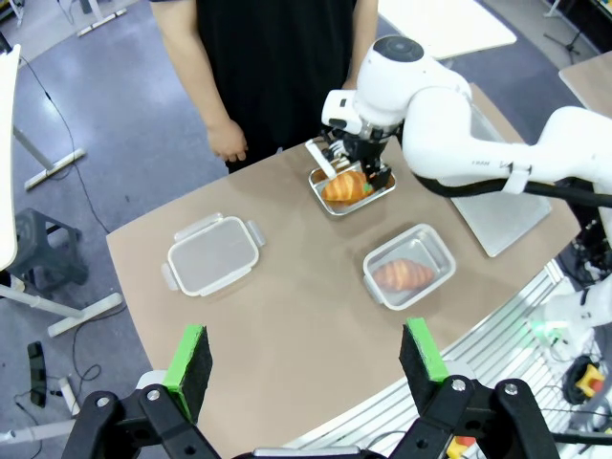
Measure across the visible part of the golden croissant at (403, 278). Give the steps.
True span: about 6.8 cm
Endpoints: (403, 259), (403, 290)
Span in pixels = 290 - 259 = 31 px
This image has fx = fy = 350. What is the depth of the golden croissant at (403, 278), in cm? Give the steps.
Distance from the camera = focal length * true span / span in pixels = 350 * 6.8 / 31 = 76.8 cm
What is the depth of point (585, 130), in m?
0.341
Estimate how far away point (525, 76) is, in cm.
233.5
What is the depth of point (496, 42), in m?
1.119
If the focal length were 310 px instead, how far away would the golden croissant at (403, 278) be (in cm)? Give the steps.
Distance from the camera = focal length * true span / span in pixels = 310 * 6.8 / 31 = 68.0 cm
